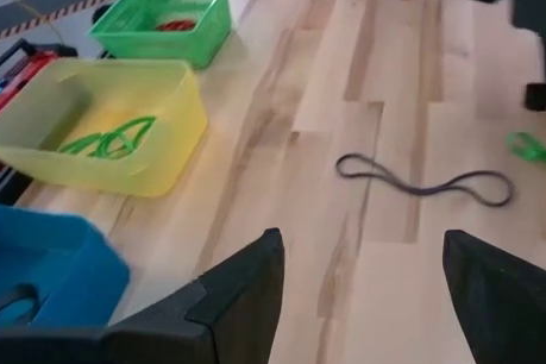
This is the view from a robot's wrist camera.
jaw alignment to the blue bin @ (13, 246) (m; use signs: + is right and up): [-0.30, -0.12]
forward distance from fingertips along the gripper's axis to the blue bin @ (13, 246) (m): 0.21
